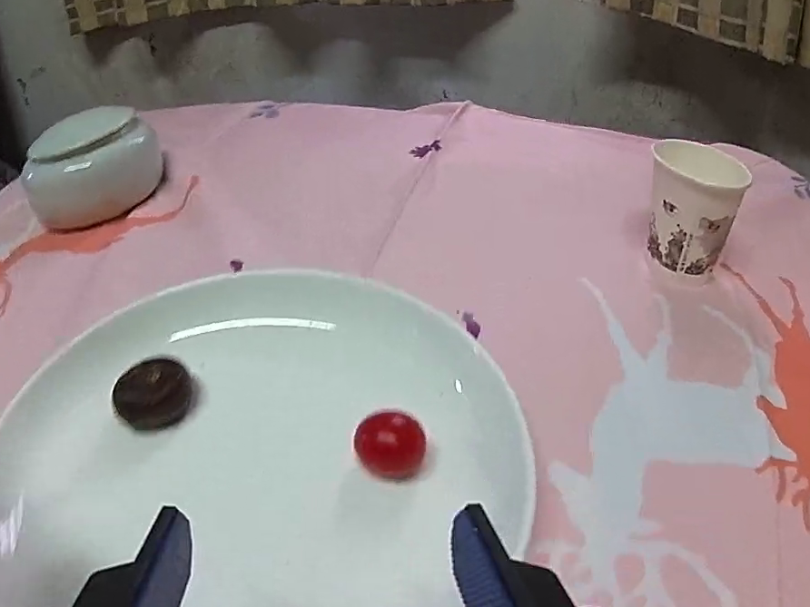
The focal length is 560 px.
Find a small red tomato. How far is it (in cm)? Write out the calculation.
Position in the image: (389, 441)
Edges: (354, 445), (426, 445)
Apparent span = 426 − 354 = 72 px
Actual span ≈ 3.1 cm
Distance from the camera = focal length × actual span ÷ apparent span = 560 × 3.1 ÷ 72 = 24.1 cm
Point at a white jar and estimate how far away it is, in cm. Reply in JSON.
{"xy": [96, 162], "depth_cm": 43.1}
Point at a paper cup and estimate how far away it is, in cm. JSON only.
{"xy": [702, 183], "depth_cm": 26.2}
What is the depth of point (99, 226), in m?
0.466
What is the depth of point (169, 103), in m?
1.138
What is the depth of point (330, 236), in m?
0.394
